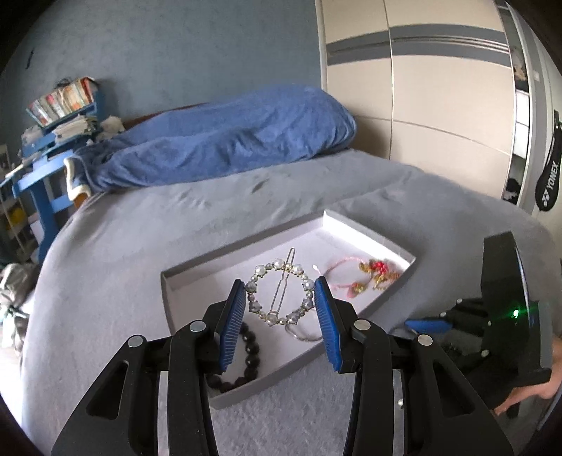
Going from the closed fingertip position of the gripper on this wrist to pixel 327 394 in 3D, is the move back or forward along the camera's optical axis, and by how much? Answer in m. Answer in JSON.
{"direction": "forward", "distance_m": 0.020}

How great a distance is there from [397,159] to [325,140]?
2.566 feet

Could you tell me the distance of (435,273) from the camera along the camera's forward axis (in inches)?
10.41

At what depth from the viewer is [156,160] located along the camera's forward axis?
746 mm

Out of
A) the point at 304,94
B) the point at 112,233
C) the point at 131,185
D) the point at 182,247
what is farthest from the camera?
the point at 304,94

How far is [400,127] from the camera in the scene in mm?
1198

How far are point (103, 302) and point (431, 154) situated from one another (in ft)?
5.226

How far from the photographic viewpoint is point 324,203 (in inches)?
19.76

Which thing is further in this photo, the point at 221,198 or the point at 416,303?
the point at 221,198

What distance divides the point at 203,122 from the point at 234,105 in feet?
0.649

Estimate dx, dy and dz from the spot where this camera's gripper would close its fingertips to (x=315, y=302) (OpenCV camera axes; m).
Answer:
(0.019, 0.004, -0.017)

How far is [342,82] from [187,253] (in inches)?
74.52

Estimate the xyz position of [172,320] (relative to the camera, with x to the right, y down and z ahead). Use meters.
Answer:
(-0.118, 0.096, 0.201)

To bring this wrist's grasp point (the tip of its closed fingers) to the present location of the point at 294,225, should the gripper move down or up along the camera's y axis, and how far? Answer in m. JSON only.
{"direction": "up", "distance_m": 0.047}

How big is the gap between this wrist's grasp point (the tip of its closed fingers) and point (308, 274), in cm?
16.6

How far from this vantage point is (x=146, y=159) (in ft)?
2.381

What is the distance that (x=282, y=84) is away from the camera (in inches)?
60.85

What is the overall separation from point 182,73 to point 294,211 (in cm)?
153.1

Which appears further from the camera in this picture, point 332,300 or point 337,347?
point 332,300

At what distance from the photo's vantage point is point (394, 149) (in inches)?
52.01

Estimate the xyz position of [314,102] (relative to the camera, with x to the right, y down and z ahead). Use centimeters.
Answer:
(16.3, -62.9, 91.1)

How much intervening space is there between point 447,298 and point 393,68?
155.7 centimetres

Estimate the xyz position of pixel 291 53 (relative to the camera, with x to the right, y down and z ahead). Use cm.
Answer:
(9.0, -156.4, 141.8)

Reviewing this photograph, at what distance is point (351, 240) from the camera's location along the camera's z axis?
34.5 centimetres

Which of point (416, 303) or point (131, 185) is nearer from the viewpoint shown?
point (416, 303)

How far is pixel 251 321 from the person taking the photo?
22.9 centimetres

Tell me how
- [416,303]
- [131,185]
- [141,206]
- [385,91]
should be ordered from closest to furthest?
[416,303], [141,206], [131,185], [385,91]
